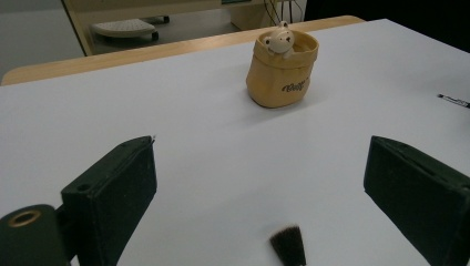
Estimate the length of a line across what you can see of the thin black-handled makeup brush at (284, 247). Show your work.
Real size ≈ 2.3 cm
Endpoints: (275, 250), (303, 244)
Size in the image = √((303 - 275)² + (250 - 244)²) = 29 px
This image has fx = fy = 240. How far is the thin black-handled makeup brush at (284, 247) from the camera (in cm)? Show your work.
Distance = focal length × real size / size in the image = 240 × 2.3 / 29 = 19.0 cm
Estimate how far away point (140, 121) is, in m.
0.292
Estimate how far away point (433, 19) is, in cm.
108.9
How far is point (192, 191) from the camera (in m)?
0.226
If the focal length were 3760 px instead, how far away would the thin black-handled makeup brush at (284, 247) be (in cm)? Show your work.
Distance = focal length × real size / size in the image = 3760 × 2.3 / 29 = 298.2 cm
